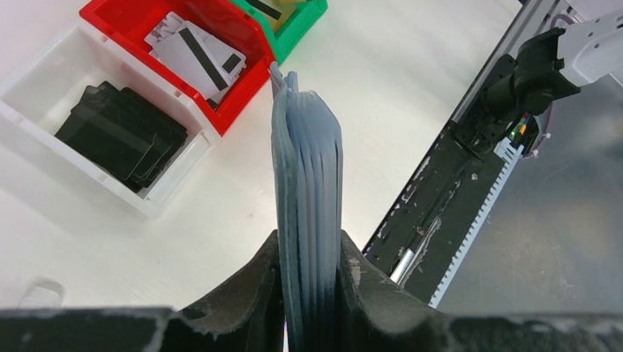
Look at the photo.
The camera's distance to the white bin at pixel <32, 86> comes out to 37.8 cm.
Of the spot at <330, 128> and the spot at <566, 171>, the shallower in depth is the spot at <330, 128>.
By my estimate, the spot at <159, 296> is 41.8 cm from the camera.
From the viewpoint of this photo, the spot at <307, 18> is 51.0 cm away.
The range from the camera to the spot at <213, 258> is 44.4 cm.
